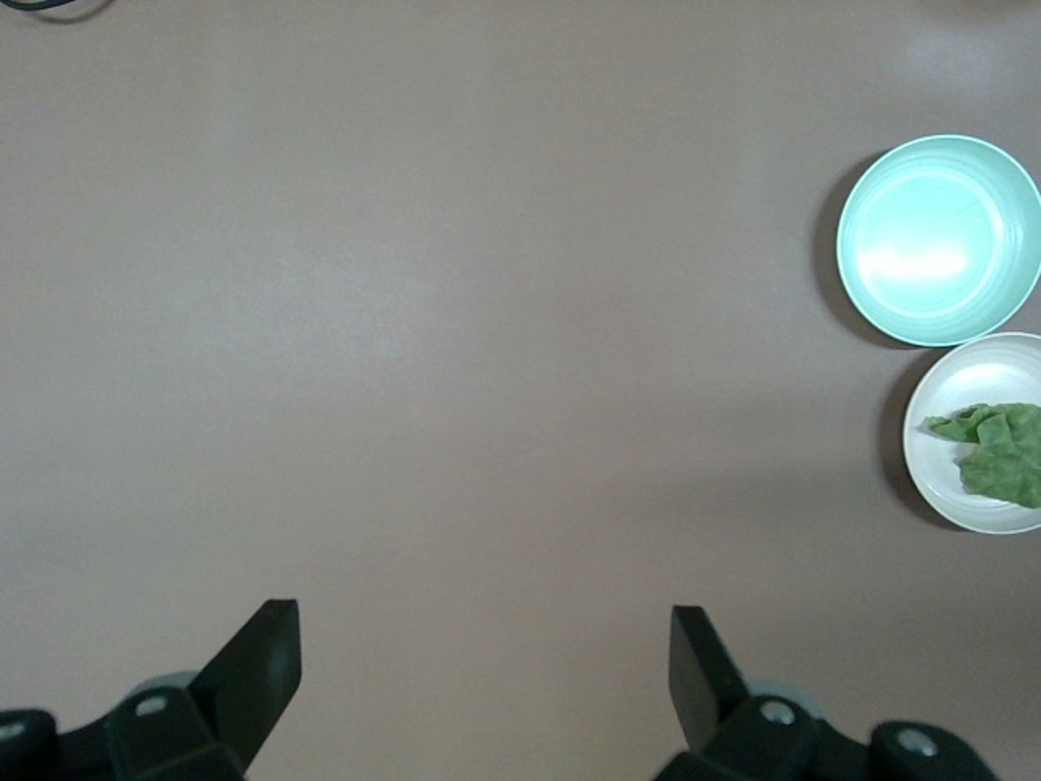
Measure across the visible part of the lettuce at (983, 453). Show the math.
Physical span ≈ 9.3 cm
Opposite edges: (983, 404), (983, 495)
Apparent span = 495 − 404 = 91 px
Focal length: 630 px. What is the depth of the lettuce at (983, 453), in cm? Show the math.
Distance = focal length × physical span / apparent span = 630 × 9.3 / 91 = 64.4 cm
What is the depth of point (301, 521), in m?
0.653
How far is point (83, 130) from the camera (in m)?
0.624
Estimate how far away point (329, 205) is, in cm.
62.6
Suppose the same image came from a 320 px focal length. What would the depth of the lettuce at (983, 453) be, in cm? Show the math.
Distance = focal length × physical span / apparent span = 320 × 9.3 / 91 = 32.7 cm
